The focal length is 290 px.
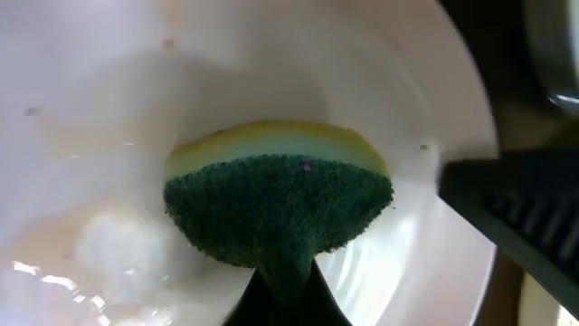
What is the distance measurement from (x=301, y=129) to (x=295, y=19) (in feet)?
0.11

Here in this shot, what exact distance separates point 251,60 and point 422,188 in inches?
3.11

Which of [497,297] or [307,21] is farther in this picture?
[497,297]

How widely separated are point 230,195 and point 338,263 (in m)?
0.05

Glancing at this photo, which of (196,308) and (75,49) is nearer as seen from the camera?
(75,49)

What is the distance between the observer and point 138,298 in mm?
95

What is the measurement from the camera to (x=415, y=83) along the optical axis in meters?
0.10

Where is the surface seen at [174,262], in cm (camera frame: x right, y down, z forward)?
(-3.8, 3.2, 9.6)

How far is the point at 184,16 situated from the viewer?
78 millimetres

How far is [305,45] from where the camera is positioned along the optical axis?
0.09 meters

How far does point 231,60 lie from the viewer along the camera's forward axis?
8.6cm

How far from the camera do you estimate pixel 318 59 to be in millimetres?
92

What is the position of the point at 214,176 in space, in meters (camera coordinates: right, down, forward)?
(-0.021, 0.003, 0.081)

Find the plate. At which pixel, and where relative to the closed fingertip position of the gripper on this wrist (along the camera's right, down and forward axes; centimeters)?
(136, 91), offset (-4.2, -5.4, -1.3)

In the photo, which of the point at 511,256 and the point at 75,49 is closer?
the point at 75,49

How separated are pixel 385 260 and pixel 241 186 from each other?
7.1 centimetres

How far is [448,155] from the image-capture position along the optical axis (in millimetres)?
109

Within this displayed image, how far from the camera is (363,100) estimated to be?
0.10 metres
